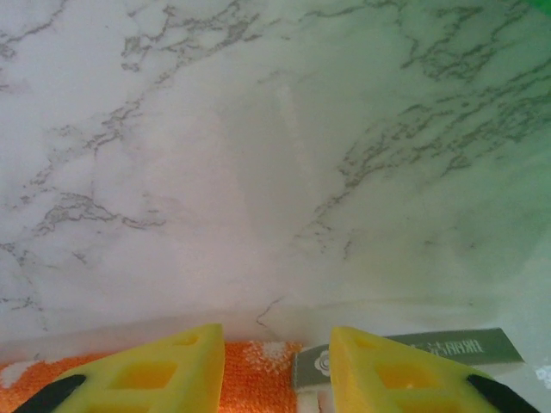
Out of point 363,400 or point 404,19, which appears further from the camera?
point 404,19

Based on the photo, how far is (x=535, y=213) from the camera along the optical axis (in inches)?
3.71

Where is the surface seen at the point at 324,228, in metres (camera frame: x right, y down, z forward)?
(0.016, 0.006, 0.112)

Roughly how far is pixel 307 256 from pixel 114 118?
89 millimetres

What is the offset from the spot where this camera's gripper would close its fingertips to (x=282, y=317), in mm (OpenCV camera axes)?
(2, 3, 28)

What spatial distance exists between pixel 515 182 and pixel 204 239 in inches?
3.95

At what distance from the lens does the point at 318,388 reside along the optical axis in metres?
0.100

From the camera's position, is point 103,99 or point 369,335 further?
point 103,99

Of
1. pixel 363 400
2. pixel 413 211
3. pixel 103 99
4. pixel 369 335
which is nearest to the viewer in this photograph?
pixel 363 400

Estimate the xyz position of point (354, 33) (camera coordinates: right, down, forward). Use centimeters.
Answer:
(2.3, -5.2, 10.0)

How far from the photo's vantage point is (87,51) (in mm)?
126

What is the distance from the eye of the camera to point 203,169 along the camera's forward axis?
12.1 centimetres

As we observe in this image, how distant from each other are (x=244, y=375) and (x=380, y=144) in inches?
3.38

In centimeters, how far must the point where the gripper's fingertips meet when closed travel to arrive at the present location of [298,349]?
2.8

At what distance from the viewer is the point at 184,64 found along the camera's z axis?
0.381 feet

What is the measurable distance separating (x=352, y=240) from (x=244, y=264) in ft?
0.130

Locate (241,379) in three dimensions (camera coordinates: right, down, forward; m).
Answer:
(-0.011, 0.056, 0.110)

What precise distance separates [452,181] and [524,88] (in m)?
0.030

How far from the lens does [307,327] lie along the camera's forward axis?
11.9 centimetres

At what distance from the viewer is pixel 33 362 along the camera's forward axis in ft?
0.518

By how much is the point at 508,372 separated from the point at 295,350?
6.2 centimetres

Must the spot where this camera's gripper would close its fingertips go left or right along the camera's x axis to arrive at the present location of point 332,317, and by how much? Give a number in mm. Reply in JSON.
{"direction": "right", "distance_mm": 19}

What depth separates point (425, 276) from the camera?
0.105 m

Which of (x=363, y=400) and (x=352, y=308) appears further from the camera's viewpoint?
(x=352, y=308)

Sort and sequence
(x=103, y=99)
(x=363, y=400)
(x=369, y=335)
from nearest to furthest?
1. (x=363, y=400)
2. (x=369, y=335)
3. (x=103, y=99)

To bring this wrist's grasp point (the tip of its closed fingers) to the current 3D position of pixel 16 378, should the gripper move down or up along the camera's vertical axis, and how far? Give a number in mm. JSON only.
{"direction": "down", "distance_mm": 39}

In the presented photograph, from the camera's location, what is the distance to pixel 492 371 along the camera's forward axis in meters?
0.092
